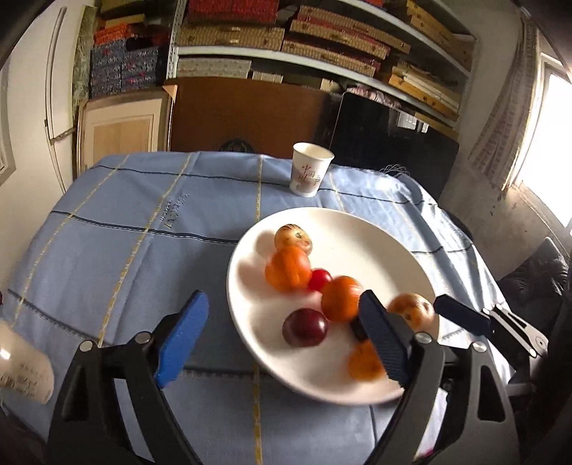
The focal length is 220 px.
<question>So how far is the surface at (x=372, y=89) from the small red fruit at pixel (x=320, y=280)?</question>
<answer>133.1cm</answer>
<question>So how far is the surface at (x=358, y=334) from the surface at (x=351, y=215)?</question>
<answer>17.9cm</answer>
<question>So how far is the surface at (x=393, y=135) from the surface at (x=419, y=128)?</question>
<answer>21.4cm</answer>
<question>So how far is the surface at (x=436, y=306) from the surface at (x=244, y=269)?</question>
<answer>18.4cm</answer>
<question>Tell me whether the small red fruit at pixel (x=320, y=280) is closer to the camera than the surface at (x=436, y=306). Reply YES or NO.</question>
<answer>NO</answer>
<question>Depth to the surface at (x=419, y=128), please.</question>
<answer>104.0cm</answer>
<question>What's the z-distance of the surface at (x=358, y=334) from the camera?</question>
<answer>19.4cm</answer>
<question>I need to know: is the surface at (x=244, y=269) nearer the camera than the surface at (x=372, y=89) is? Reply YES or NO.</question>
<answer>YES</answer>
